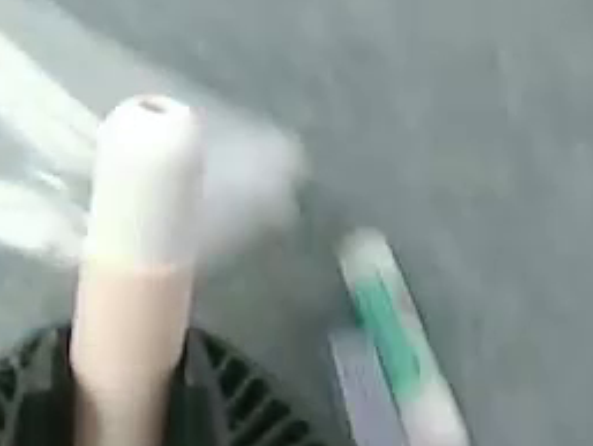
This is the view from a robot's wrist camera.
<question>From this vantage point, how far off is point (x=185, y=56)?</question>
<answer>about 48.2 cm</answer>
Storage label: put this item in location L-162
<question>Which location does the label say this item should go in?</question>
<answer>The label says it should go in location L-162.</answer>
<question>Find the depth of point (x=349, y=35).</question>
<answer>about 49.0 cm</answer>
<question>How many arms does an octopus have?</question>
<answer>Eight arms</answer>
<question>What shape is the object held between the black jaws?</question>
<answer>A cylinder with a rounded end</answer>
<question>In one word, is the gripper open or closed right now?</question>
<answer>Closed</answer>
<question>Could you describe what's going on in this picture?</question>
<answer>A black ribbed gripper is holding a pale, rounded cylindrical object with a white tip over a plain grey surface. A white item with a green section lies off to the right next to a greyish strip, and something shiny and whitish, perhaps clear plastic, is on the left. The picture is rather blurry.</answer>
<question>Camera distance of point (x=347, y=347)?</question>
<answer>about 38.9 cm</answer>
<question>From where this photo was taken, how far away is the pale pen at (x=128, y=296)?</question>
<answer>about 12.2 cm</answer>
